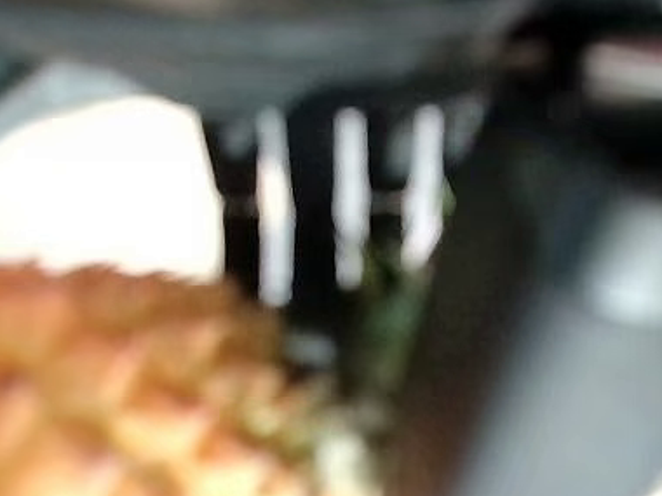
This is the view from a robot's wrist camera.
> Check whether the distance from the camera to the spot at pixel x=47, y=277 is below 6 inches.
yep
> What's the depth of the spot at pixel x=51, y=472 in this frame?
4 inches
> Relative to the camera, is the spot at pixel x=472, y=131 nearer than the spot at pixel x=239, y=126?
yep
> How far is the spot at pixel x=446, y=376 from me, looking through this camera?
3 inches
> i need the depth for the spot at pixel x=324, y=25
2 inches
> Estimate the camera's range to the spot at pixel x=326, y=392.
5 inches
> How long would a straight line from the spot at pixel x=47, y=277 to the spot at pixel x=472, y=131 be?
4 inches
